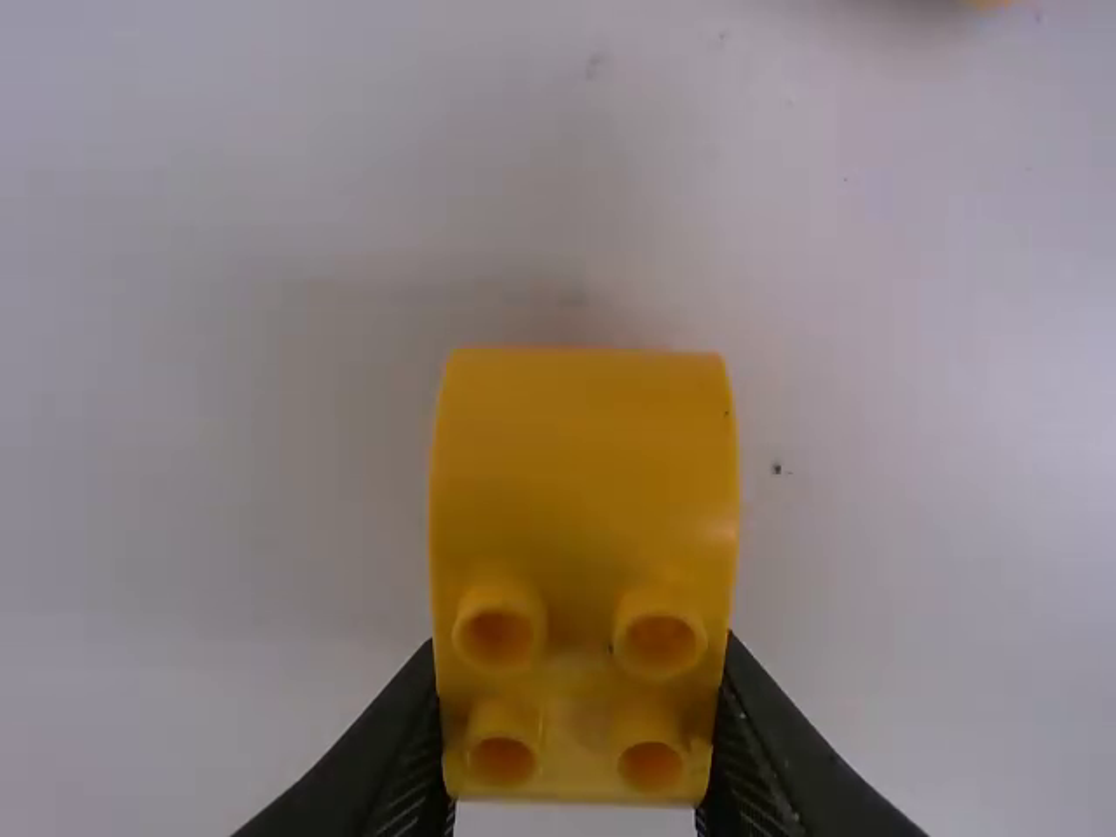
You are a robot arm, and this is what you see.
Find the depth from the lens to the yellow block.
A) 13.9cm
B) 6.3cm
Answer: B
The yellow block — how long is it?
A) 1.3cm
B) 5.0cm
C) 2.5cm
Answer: B
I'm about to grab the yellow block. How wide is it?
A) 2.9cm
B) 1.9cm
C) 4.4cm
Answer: A
